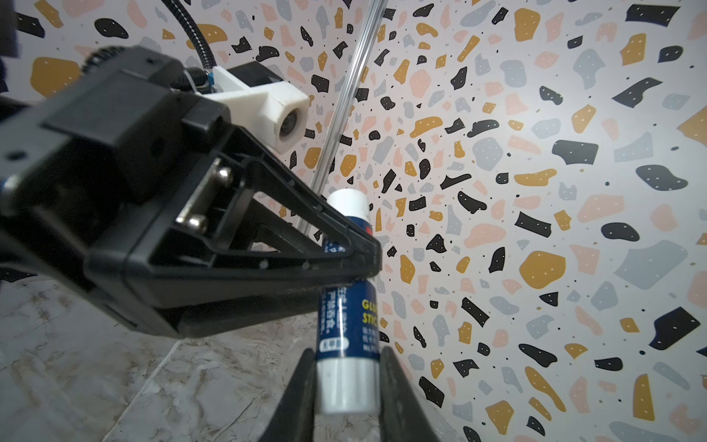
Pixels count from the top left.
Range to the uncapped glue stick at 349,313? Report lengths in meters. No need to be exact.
I'd estimate 0.09 meters.
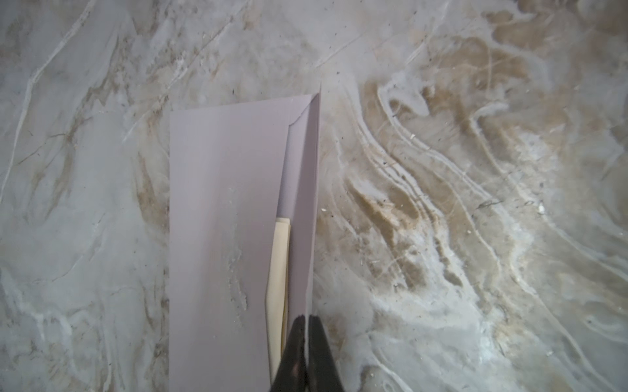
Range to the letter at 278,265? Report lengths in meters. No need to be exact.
I'd estimate 0.14 meters.
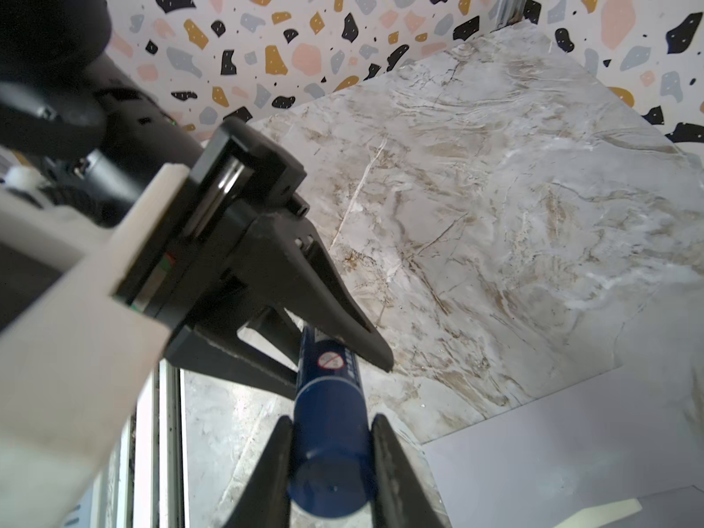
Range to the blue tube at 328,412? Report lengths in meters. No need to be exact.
I'd estimate 0.09 meters.
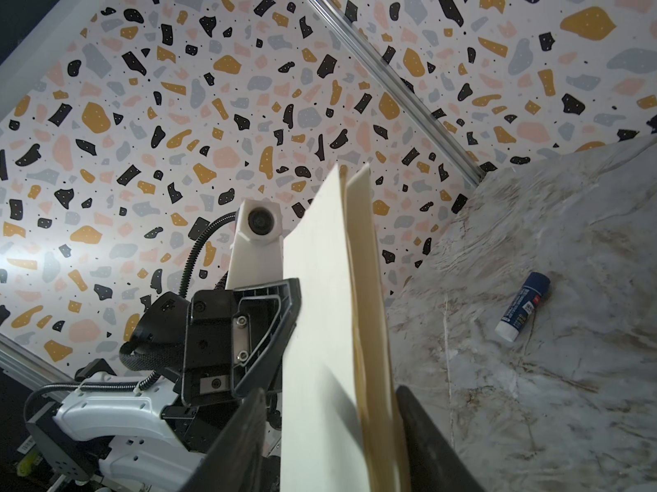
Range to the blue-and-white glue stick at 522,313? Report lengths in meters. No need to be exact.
I'd estimate 0.38 meters.
